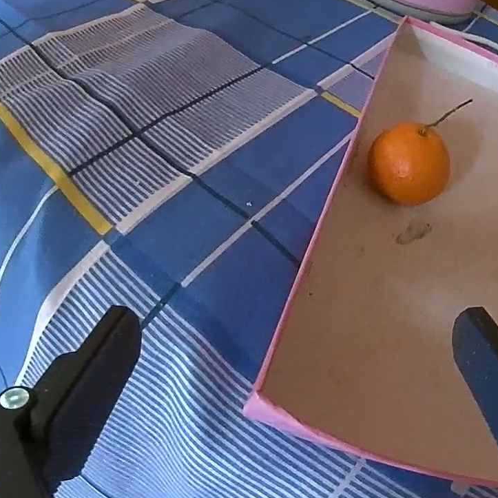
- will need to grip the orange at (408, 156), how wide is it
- About 3.8 cm.
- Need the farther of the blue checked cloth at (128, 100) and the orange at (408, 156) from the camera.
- The blue checked cloth.
